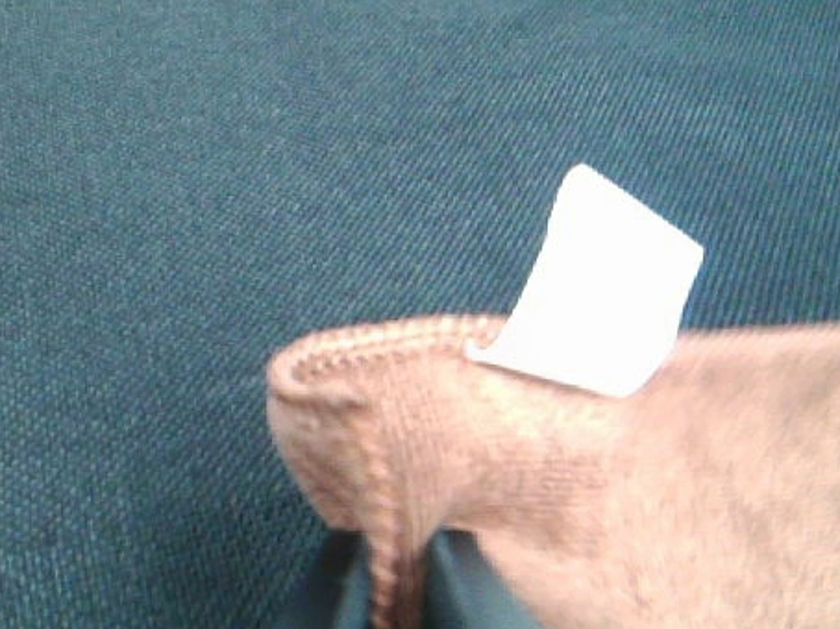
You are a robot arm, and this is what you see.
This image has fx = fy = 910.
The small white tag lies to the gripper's right.
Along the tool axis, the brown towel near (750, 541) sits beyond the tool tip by 0.03 m.
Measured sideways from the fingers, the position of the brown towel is 0.06 m right.
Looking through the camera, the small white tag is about 0.18 m away.
